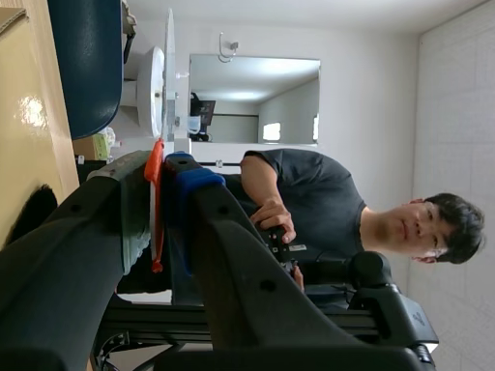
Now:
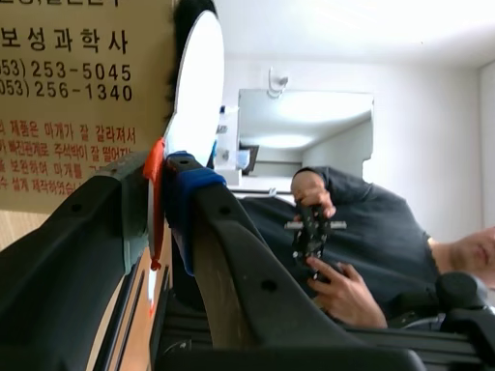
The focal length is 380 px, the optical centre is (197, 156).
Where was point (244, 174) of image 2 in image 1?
[194, 139]
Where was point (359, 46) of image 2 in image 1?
[307, 12]
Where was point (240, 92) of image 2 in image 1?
[190, 57]
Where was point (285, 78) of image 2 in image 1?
[235, 43]
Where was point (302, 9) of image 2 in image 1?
out of view
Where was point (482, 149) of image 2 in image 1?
[417, 112]
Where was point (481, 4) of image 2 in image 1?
out of view
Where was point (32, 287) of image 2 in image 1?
on the gripper
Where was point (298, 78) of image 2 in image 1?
[248, 42]
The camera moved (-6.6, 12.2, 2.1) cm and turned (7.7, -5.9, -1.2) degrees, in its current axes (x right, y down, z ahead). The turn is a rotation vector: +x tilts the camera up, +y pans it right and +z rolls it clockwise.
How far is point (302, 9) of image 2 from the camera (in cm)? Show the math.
Same point in image 1: out of view, so can't triangulate
Depth by eye ≈ 206.0 cm
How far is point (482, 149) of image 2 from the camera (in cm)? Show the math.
Same point in image 1: (417, 112)
Lens distortion: too large to triangulate
Depth by eye ≈ 249.5 cm
